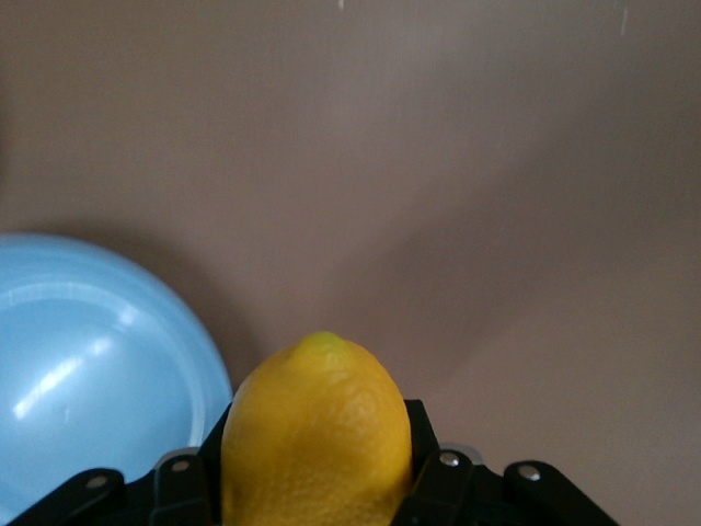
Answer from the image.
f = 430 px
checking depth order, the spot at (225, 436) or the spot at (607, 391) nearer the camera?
the spot at (225, 436)
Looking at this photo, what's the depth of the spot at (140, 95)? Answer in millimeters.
approx. 222 mm
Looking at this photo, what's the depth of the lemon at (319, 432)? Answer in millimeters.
approx. 112 mm
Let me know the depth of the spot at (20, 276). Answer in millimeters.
approx. 212 mm
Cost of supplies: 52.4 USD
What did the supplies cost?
The supplies cost 52.4 USD.
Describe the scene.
A black two-fingered gripper holds a yellow lemon at the bottom of the view. A shiny light blue dish sits to the left on a plain brownish surface, with soft shadows across it.
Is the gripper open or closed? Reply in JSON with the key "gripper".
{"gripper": "closed around an object"}
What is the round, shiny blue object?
A blue plate or shallow bowl
